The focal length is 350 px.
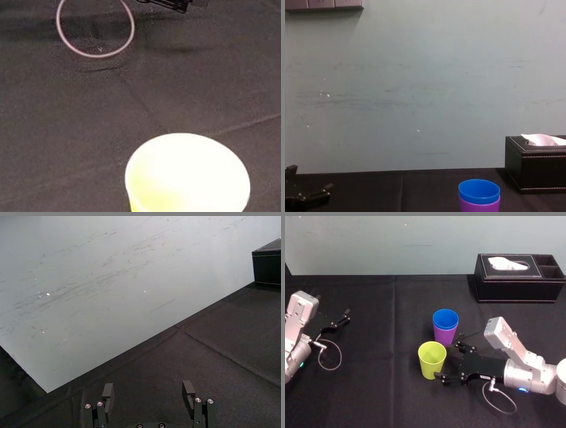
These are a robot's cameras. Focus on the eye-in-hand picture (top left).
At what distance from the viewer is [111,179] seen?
0.902 feet

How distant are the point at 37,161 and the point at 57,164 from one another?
0.017 m

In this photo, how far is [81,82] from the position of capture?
378 mm

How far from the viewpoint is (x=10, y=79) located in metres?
0.376

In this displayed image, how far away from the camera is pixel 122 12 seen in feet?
1.698

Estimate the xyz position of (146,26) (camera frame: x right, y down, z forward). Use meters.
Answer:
(0.009, -0.108, 0.488)

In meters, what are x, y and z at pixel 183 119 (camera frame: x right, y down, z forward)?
(0.042, 0.013, 0.336)

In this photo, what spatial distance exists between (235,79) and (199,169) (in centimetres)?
21.8

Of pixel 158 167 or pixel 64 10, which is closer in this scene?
pixel 158 167

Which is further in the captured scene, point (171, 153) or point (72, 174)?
point (72, 174)

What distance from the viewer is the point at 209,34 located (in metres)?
0.479

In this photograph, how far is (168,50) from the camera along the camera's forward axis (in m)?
0.440

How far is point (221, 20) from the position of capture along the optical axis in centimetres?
51.6

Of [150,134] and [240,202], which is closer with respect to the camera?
[240,202]

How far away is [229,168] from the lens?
18.5 cm

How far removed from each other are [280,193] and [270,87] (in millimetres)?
152

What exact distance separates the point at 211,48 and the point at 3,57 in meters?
0.251

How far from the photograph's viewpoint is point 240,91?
37.6 cm

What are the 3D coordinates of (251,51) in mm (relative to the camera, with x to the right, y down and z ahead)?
(145, -70, 448)

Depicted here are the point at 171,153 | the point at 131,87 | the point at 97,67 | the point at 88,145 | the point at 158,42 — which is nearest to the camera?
the point at 171,153

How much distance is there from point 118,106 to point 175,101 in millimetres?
59

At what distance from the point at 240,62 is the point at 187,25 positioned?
112 millimetres

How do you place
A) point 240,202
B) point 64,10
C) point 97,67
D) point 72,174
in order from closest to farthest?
point 240,202, point 72,174, point 97,67, point 64,10
